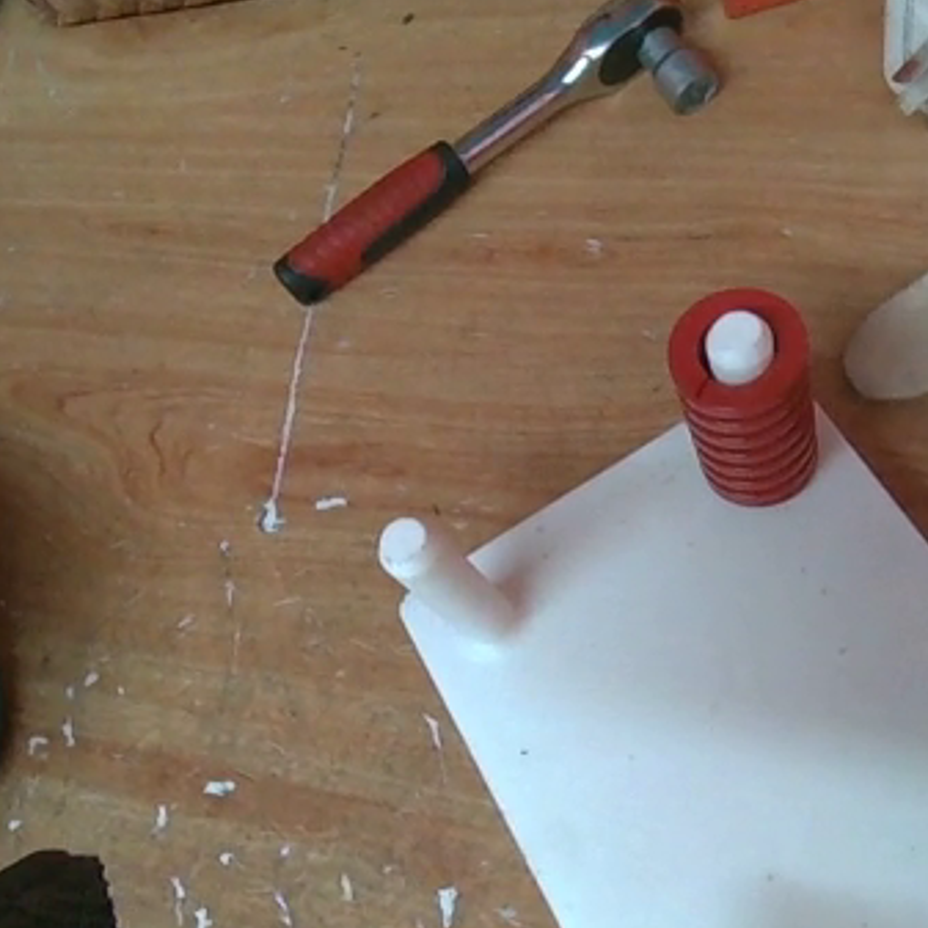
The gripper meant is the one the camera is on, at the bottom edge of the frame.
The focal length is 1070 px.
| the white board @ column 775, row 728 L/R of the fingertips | right |
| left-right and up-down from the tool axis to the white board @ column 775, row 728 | right 0.04m, down 0.08m |
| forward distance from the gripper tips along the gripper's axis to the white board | 0.13m |
